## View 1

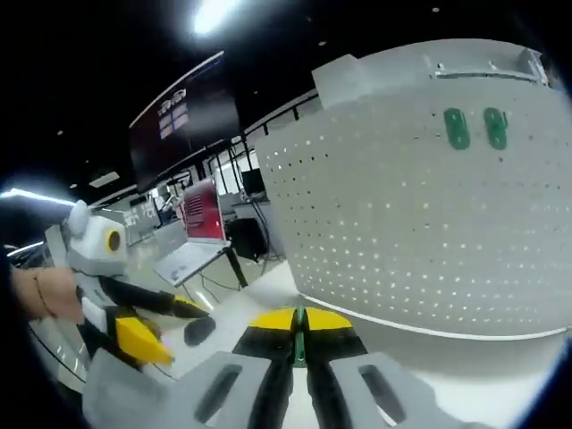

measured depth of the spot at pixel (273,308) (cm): 42.6
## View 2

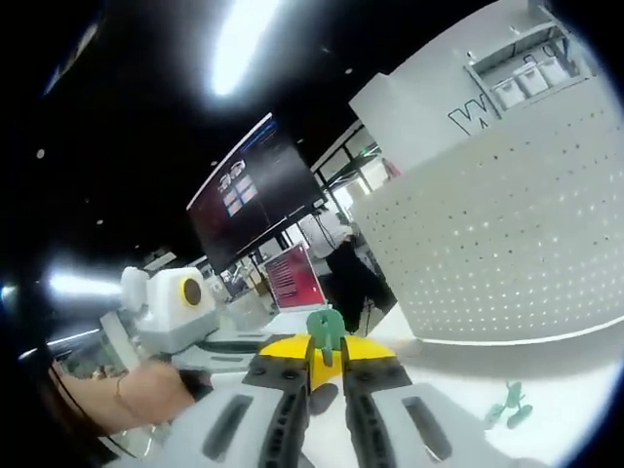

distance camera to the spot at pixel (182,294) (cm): 12.9
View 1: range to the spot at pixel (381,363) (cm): 4.7
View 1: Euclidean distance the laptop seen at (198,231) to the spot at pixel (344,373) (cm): 80.4
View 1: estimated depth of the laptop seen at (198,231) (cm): 72.4
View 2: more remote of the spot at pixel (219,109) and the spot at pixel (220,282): spot at pixel (220,282)
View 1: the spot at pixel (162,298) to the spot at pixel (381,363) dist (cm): 23.9
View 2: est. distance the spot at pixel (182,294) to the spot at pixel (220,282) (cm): 565.6
